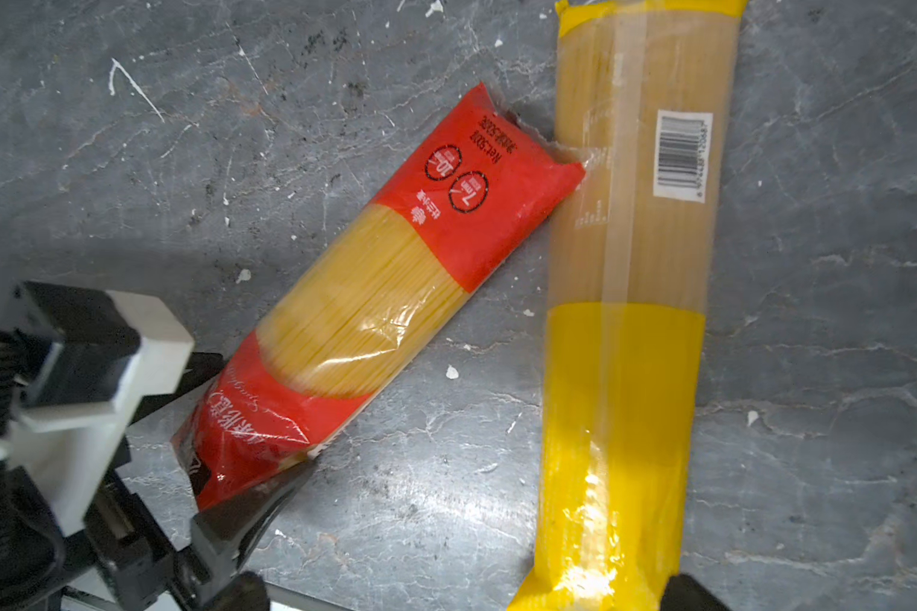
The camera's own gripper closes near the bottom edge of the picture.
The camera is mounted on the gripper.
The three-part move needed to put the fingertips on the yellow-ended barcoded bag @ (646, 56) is 0.08 m right, 0.12 m up and 0.16 m forward.
